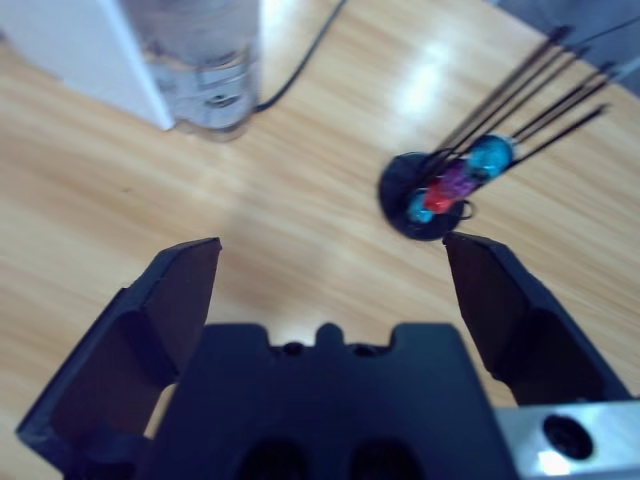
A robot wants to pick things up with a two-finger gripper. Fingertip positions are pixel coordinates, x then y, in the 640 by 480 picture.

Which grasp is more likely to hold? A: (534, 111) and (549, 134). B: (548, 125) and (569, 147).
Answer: B

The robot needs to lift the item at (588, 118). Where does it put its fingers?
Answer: [[551, 125], [567, 147]]

